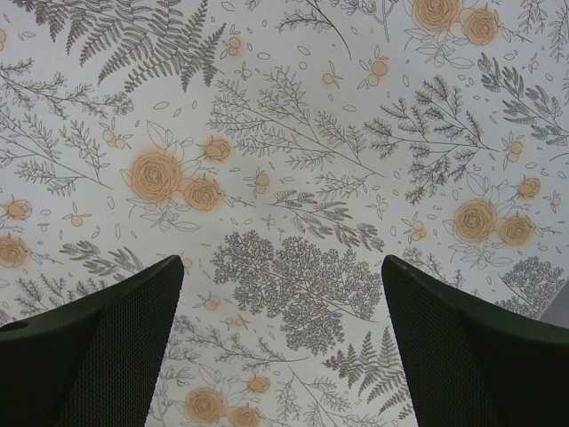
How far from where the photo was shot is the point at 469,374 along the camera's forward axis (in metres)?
0.078

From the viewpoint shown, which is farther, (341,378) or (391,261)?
(341,378)

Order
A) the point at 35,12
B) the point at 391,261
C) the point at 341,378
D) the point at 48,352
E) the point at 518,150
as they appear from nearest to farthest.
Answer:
the point at 48,352
the point at 391,261
the point at 35,12
the point at 518,150
the point at 341,378

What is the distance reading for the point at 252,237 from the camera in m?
0.303

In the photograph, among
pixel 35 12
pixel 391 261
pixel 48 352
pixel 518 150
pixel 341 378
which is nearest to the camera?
pixel 48 352

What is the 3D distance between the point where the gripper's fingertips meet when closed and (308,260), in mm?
163

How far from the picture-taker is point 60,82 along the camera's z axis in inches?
10.66

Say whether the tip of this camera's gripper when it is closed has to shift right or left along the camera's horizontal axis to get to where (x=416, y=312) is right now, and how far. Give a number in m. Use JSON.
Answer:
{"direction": "right", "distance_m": 0.043}

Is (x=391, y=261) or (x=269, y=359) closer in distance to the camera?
(x=391, y=261)

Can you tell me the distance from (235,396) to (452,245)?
24.7 centimetres

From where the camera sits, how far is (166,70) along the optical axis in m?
0.273

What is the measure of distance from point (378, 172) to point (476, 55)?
4.83 inches

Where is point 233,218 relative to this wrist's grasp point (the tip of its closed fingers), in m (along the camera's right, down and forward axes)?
(-0.042, -0.018, 0.149)

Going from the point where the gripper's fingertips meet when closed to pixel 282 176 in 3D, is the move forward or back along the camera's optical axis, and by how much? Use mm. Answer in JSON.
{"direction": "forward", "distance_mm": 145}

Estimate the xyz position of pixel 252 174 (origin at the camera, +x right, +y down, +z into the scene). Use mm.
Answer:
(-27, -36, 293)

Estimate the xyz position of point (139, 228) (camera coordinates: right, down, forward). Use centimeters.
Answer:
(-12.4, 0.9, 29.6)

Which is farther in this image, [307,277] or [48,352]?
[307,277]

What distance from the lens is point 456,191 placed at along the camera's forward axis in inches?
11.98

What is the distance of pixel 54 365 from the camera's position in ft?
0.220

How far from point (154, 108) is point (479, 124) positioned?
0.271m

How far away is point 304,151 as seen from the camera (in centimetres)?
29.1

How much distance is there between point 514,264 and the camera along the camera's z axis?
0.320 meters

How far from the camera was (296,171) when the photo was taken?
29.4cm

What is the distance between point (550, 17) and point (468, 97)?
0.287 ft

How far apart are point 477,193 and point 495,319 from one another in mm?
261

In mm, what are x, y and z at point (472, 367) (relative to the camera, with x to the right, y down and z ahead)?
(42, 34, 77)

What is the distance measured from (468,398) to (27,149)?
0.335 metres
